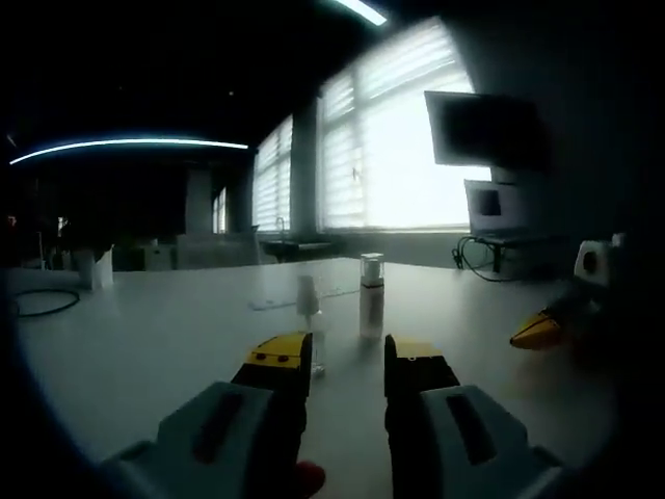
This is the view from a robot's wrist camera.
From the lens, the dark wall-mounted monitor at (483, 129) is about 71.0 cm away.
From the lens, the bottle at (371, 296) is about 28.2 cm away.
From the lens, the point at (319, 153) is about 237.9 cm away.
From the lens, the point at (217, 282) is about 64.2 cm away.
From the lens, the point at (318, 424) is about 12.9 cm away.
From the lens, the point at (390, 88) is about 155.2 cm away.
